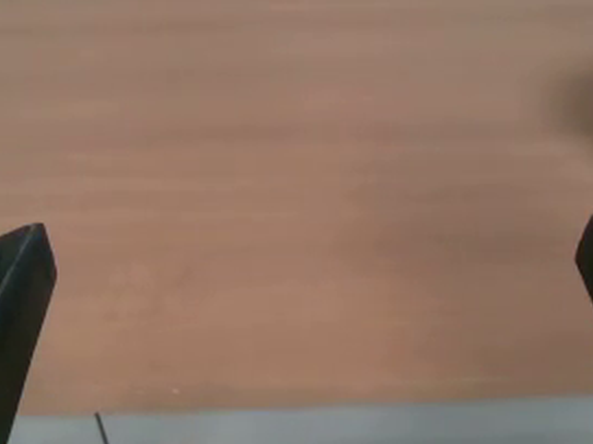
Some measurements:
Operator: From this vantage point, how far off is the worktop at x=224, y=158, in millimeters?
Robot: 527 millimeters
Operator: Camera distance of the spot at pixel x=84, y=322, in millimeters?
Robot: 394 millimeters
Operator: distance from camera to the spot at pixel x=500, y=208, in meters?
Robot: 0.484 meters
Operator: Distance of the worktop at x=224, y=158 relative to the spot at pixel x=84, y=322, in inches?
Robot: 7.1 inches
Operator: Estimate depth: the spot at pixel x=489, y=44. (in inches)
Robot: 27.1 inches
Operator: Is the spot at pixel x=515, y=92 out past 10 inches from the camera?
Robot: yes
